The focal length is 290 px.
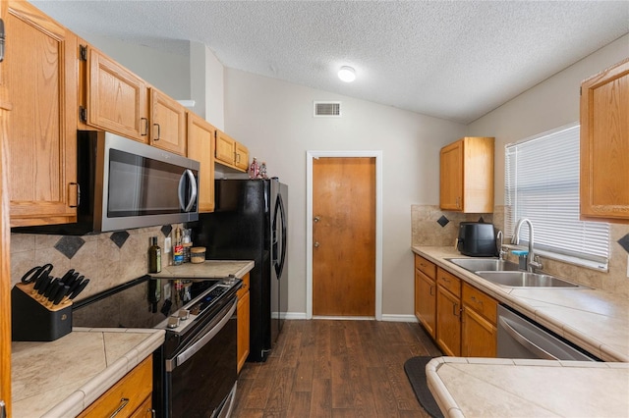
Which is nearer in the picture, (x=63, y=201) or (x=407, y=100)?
(x=63, y=201)

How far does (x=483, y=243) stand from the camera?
277 cm

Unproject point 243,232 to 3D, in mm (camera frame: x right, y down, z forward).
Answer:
(-631, 205, 2588)

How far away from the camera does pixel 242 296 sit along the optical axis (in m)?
2.32

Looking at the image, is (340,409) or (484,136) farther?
(484,136)

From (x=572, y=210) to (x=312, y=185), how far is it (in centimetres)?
234

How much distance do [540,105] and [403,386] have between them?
2.46 meters

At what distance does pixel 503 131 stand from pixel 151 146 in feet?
9.86

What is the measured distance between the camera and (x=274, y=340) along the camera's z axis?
9.11ft

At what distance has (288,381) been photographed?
2318 mm

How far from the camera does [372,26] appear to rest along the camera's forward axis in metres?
2.05

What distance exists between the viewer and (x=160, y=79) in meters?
3.13

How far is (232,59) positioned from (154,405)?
3.07 meters

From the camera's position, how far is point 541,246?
7.78 feet

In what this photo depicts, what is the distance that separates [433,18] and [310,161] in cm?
191

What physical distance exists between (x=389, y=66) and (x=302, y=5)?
95 centimetres

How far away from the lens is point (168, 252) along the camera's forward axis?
239 cm

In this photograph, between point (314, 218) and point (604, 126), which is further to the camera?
point (314, 218)

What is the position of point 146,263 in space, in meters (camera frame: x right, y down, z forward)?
(-1.22, 0.40, 2.13)

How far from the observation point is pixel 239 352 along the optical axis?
227 centimetres

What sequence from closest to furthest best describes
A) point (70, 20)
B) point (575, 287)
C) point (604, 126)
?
point (604, 126) < point (575, 287) < point (70, 20)

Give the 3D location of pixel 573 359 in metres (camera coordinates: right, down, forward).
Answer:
(1.06, 0.62, 1.19)

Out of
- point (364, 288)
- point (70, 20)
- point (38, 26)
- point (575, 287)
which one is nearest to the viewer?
point (38, 26)
